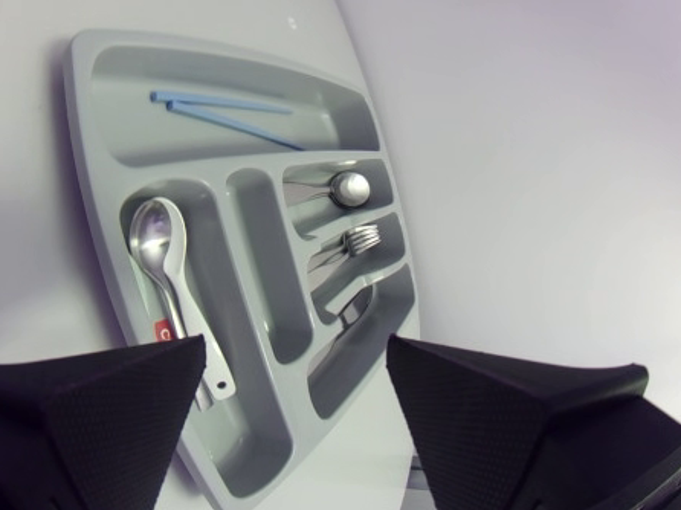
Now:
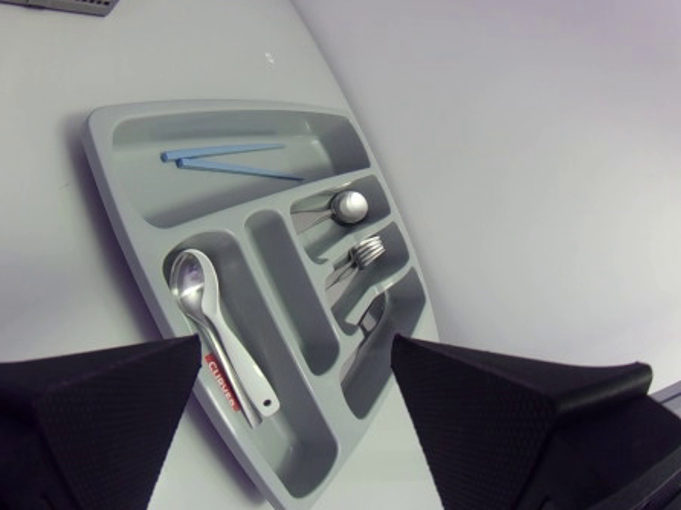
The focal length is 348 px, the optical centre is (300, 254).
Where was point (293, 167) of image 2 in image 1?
[297, 135]
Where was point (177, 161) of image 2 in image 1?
[168, 103]
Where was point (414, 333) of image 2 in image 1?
[400, 333]
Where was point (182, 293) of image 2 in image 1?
[142, 245]
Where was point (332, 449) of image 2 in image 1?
[285, 448]
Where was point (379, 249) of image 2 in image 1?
[374, 239]
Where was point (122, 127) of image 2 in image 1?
[109, 53]
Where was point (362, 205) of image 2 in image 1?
[364, 189]
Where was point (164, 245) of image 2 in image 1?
[127, 184]
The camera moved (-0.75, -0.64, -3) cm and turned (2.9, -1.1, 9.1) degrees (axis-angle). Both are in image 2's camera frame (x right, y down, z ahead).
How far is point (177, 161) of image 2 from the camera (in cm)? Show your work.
Same point in image 1: (168, 103)
Lens distortion: too large to triangulate
Depth ≈ 24.3 cm
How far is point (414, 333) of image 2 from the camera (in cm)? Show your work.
Same point in image 1: (400, 333)
Lens distortion: small
Without the rotation = (400, 333) rotated by (-2.9, 1.1, -9.1) degrees = (421, 334)
Disparity in x = 421 − 414 = 7 px, too small to triangulate
Depth ≈ 38.1 cm
